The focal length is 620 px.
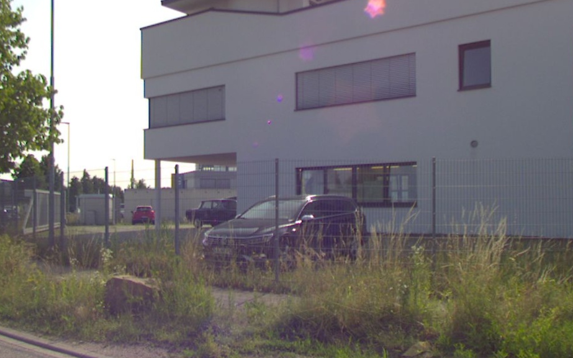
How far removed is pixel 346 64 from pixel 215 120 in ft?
23.0

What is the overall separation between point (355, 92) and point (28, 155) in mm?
16256

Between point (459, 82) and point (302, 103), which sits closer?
point (459, 82)

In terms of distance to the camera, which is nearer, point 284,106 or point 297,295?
point 297,295

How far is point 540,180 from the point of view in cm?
2049

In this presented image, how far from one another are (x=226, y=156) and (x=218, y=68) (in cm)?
396

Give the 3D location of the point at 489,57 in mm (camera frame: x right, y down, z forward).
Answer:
(6664, -3921, 21493)

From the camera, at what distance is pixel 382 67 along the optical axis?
2379cm

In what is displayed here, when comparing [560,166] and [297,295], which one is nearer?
[297,295]

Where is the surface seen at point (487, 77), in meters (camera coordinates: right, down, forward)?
(7.79, -3.87, 25.38)

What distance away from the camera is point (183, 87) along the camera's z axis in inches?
1158

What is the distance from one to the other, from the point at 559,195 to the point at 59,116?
15564 mm

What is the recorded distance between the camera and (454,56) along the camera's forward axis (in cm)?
2220

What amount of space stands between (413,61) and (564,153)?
6.00m

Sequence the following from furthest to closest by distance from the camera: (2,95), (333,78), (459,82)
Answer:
(333,78) → (459,82) → (2,95)

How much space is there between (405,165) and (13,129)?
15.8m

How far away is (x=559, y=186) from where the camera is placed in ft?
66.3

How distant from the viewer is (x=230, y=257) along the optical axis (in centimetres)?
1083

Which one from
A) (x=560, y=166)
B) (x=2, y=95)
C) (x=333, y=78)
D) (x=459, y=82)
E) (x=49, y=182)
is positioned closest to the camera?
(x=2, y=95)

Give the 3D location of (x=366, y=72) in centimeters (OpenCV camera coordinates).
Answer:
(298, -395, 2416)

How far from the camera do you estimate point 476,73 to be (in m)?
24.5

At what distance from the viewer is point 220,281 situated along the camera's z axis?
11.5 meters

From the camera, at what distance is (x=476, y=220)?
21.5 meters
